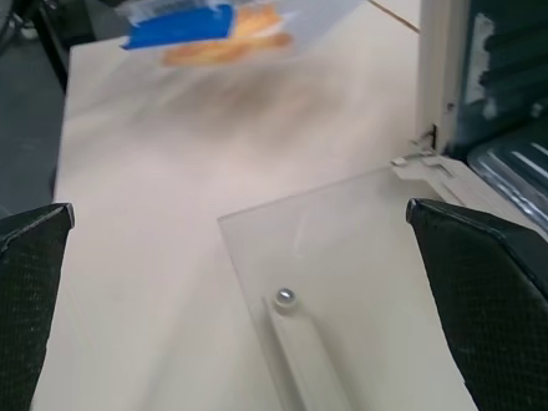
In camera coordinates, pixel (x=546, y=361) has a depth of 6.8 cm.
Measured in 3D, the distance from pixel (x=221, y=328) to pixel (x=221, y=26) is 21.4 cm.
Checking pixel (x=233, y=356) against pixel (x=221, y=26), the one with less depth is pixel (x=233, y=356).
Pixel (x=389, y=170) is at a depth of 36.8 cm.
